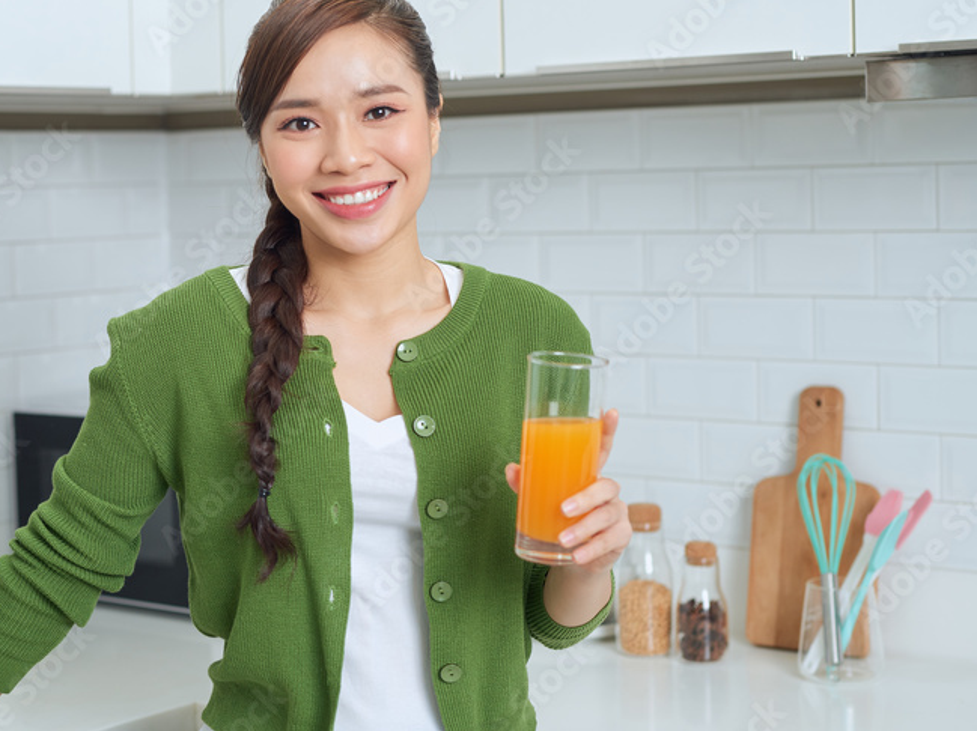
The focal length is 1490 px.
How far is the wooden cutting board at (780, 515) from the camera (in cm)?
209.6
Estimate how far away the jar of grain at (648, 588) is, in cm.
212.7
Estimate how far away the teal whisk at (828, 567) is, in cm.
200.8
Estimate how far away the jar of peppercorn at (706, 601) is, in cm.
207.2
